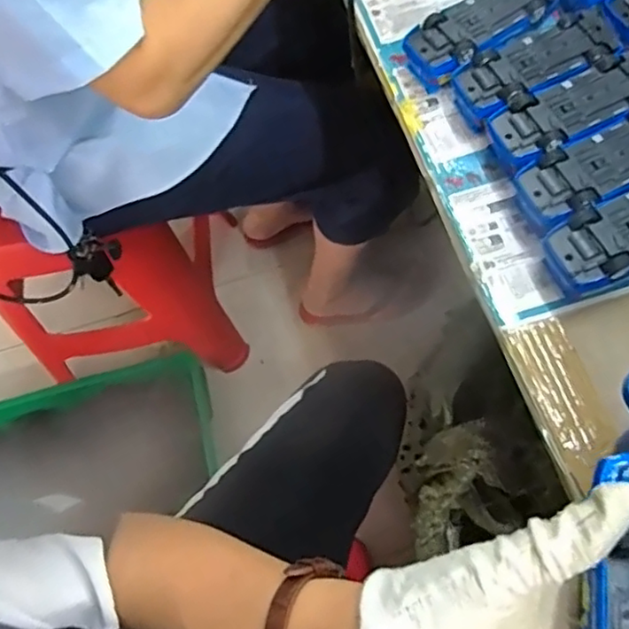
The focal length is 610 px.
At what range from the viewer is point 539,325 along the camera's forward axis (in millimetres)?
415

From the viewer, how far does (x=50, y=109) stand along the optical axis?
1.941 feet

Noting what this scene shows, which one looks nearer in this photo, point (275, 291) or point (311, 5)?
point (311, 5)

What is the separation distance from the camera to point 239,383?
119.9 centimetres

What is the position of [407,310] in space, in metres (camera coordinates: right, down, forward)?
(0.183, -0.009, 1.173)

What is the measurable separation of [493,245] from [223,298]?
853 mm

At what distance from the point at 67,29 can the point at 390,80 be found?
0.253 m

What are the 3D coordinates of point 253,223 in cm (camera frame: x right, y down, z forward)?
(-12.1, -18.6, 124.5)

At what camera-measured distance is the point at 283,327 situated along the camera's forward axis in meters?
1.203

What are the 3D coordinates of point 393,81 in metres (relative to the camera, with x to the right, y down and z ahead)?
(0.069, -0.203, 0.520)

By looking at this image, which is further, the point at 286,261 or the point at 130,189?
the point at 286,261

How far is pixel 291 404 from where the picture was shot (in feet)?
2.258

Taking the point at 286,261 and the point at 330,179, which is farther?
the point at 286,261

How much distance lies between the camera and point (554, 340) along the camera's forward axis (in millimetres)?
410

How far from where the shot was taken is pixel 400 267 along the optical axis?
3.824 ft

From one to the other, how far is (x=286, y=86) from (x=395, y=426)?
17.65 inches

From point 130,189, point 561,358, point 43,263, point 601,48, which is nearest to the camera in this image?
point 561,358

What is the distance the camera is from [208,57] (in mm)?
494

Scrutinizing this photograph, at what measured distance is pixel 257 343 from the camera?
3.948ft

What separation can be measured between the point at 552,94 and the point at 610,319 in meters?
0.175

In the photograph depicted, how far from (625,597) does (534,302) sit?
0.237 m

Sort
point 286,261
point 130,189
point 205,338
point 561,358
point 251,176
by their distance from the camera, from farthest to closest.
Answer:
1. point 286,261
2. point 205,338
3. point 251,176
4. point 130,189
5. point 561,358

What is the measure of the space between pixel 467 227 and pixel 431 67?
0.137 meters
